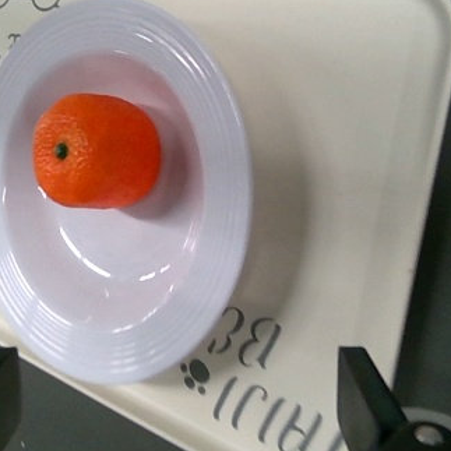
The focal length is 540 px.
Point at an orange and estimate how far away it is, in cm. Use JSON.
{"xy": [95, 141], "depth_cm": 28.4}
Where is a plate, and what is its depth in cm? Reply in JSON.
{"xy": [111, 292], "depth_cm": 34.6}
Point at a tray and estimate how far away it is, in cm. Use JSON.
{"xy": [337, 57], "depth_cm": 26.9}
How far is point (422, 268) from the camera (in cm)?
25.0
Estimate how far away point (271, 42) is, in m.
0.288
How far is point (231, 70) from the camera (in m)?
0.302
